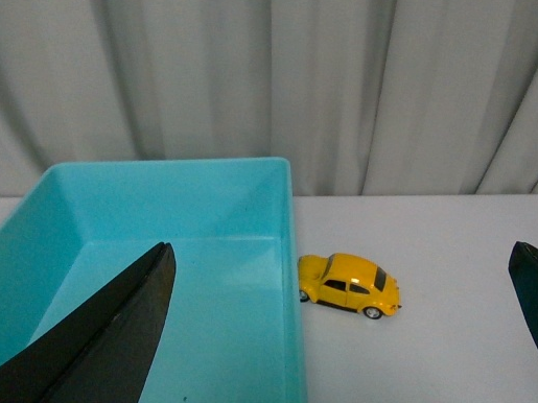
gripper-frame offset to the toy @ (346,282) (centimeters)? Answer in a sentence.
To land the fingertips on the toy @ (346,282), translate the gripper 3.5 cm right, 21.7 cm down and 19.4 cm forward.
Distance of the rectangular turquoise plastic bin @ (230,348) from the gripper fingertips (centimeters)? Answer in a sentence.
The gap between the jaw tips and the rectangular turquoise plastic bin is about 29.9 cm.
